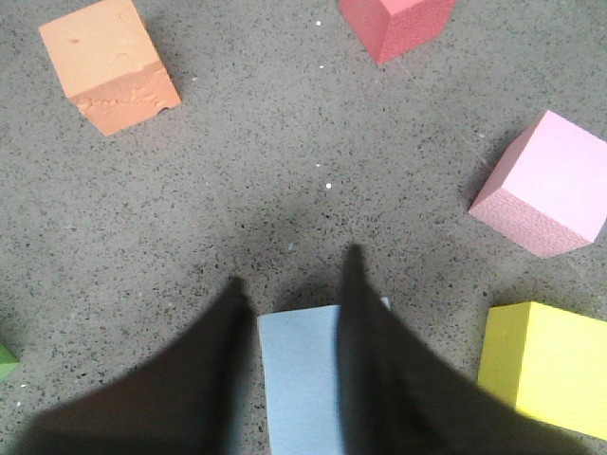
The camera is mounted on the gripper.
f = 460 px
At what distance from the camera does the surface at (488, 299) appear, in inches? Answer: 12.5 inches.
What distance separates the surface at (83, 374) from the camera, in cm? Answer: 30.7 centimeters.
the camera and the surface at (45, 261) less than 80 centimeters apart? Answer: Yes.
